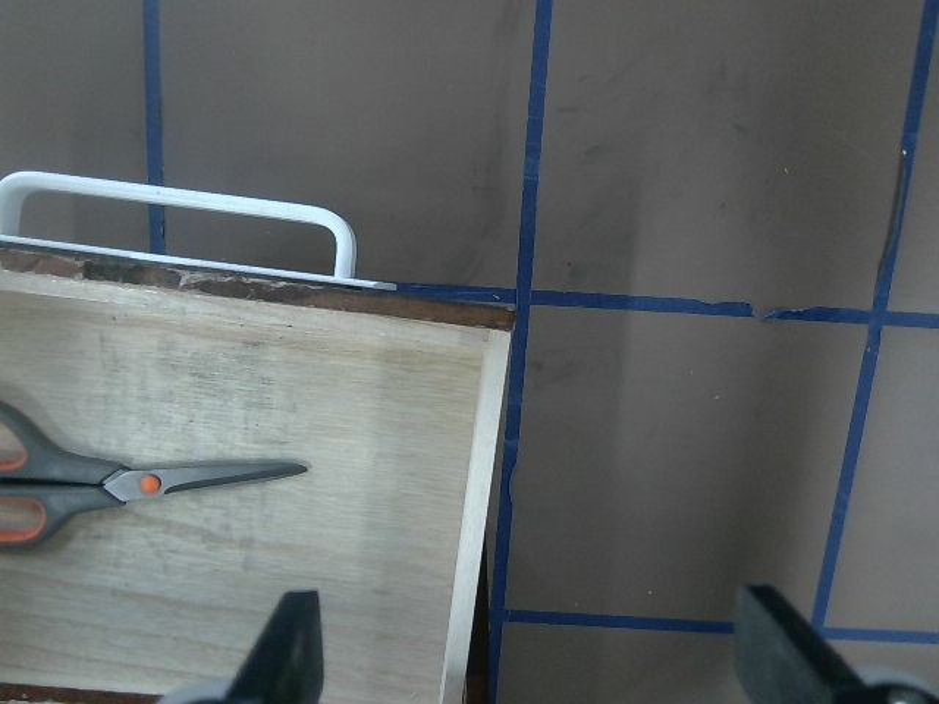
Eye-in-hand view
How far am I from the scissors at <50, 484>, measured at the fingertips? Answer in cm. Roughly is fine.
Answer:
About 29 centimeters
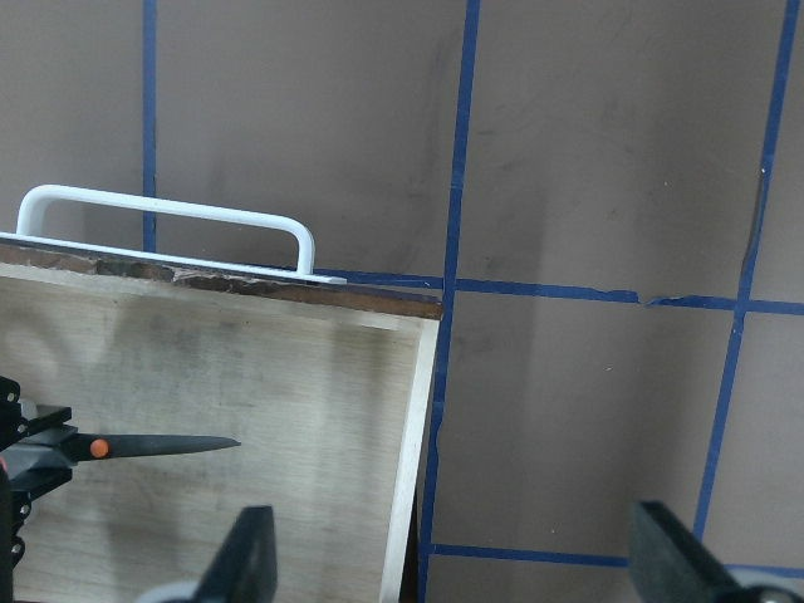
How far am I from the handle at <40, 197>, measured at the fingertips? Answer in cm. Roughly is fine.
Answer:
About 29 centimeters
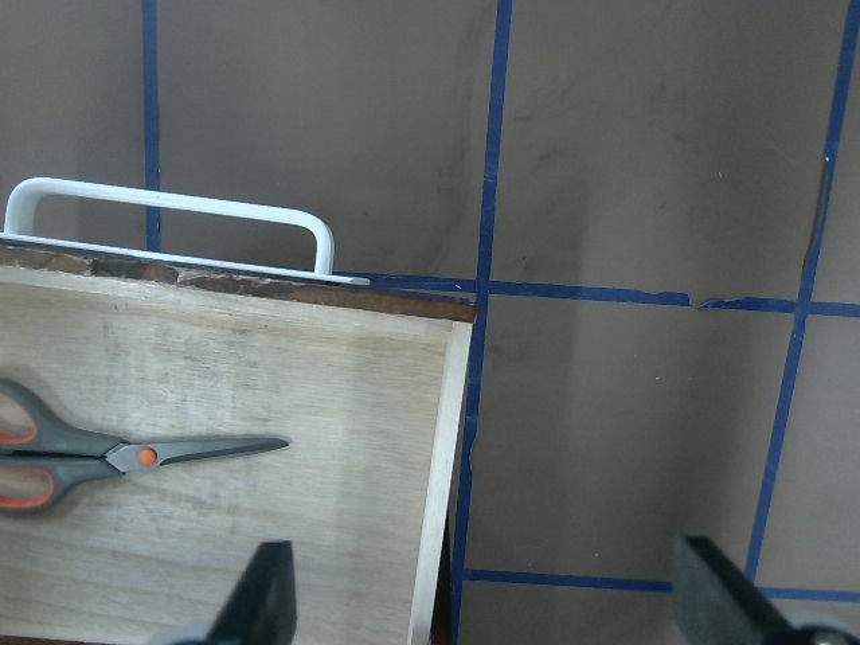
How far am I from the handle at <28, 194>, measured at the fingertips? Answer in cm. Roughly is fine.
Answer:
About 29 centimeters
